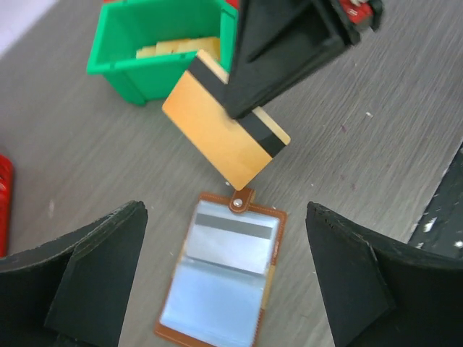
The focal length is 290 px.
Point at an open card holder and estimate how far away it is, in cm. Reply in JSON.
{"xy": [223, 284], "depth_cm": 28.8}
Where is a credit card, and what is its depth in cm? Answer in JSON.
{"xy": [225, 133], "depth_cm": 19.1}
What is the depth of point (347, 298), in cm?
9.9
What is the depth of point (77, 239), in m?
0.092
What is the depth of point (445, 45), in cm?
34.8
